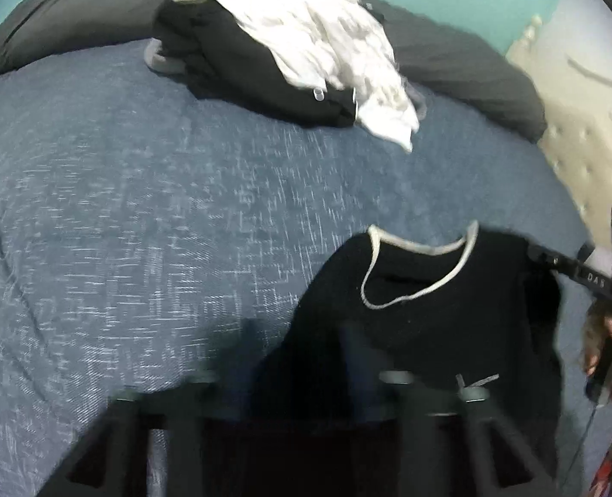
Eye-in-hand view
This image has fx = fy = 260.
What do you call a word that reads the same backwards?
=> A palindrome
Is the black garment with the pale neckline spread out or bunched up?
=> Spread out
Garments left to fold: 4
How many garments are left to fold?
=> There are 4 garments left to fold.
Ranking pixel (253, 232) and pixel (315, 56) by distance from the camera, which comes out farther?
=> pixel (315, 56)
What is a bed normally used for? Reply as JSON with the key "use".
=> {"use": "sleeping"}
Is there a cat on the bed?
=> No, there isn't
